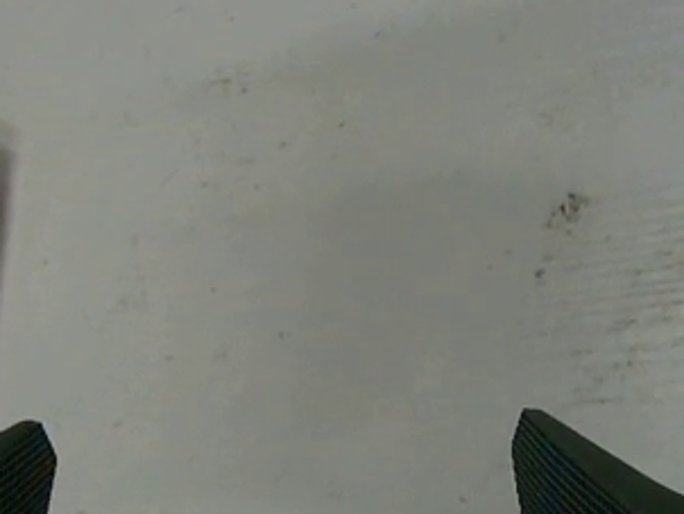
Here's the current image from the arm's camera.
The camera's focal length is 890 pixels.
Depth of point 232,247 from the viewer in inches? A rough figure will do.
about 10 inches

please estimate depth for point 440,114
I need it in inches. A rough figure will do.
about 10 inches

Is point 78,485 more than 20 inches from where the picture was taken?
no

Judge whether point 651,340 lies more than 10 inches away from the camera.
no

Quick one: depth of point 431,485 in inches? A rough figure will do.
about 9 inches

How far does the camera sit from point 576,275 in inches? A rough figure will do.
about 9 inches

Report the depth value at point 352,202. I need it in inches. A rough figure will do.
about 10 inches

